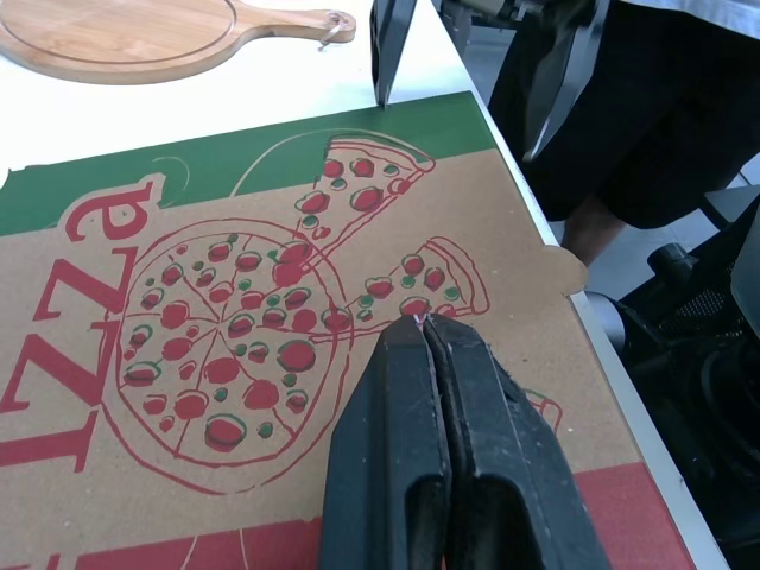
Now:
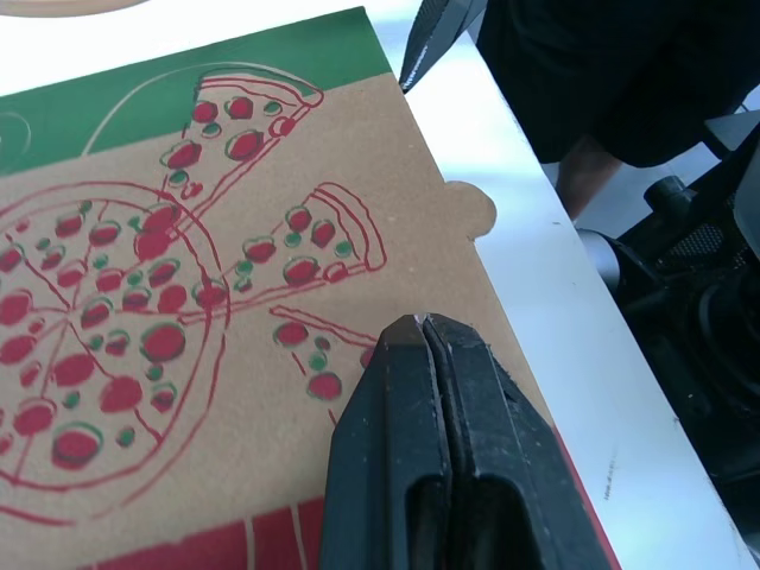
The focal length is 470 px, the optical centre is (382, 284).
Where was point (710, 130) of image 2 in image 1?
[709, 201]
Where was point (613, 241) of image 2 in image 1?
[617, 304]
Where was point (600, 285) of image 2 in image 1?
[608, 346]
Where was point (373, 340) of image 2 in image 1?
hidden
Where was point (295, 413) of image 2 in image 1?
hidden
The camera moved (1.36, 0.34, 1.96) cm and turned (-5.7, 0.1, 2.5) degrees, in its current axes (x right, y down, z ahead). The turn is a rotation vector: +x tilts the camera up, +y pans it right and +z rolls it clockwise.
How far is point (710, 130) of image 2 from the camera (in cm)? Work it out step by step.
Same point in image 1: (709, 201)
Lens distortion: small
With the camera's turn undone = (709, 201) rotated by (5.7, -0.1, -2.5) degrees = (711, 137)
Disparity in y = 137 - 130 = 7 px, too small to triangulate
Estimated depth: about 49.6 cm
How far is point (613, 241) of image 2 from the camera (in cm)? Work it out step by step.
Same point in image 1: (617, 304)
Lens distortion: small
With the camera's turn undone = (617, 304) rotated by (5.7, -0.1, -2.5) degrees = (616, 247)
Disparity in y = 247 - 241 = 6 px, too small to triangulate
Estimated depth: about 38.0 cm
